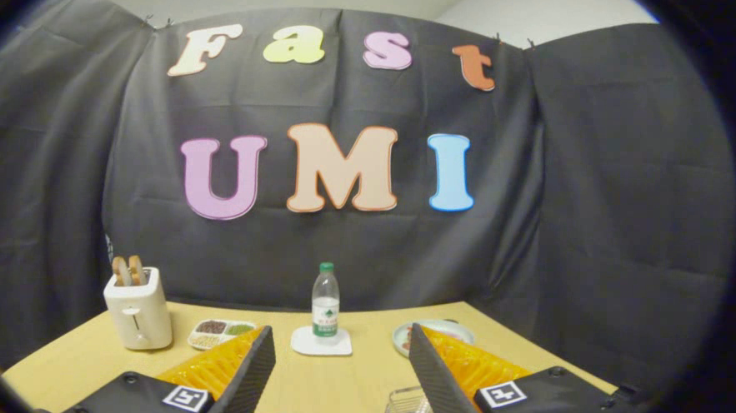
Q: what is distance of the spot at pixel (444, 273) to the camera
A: 34.5 inches
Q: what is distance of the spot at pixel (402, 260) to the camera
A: 34.2 inches
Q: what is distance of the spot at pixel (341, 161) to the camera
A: 32.7 inches
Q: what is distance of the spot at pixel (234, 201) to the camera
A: 30.5 inches
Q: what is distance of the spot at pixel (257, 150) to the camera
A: 30.9 inches
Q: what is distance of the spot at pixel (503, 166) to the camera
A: 35.8 inches
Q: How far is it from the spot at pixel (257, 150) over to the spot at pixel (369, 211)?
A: 16.4 inches
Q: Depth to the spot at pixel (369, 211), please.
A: 33.4 inches
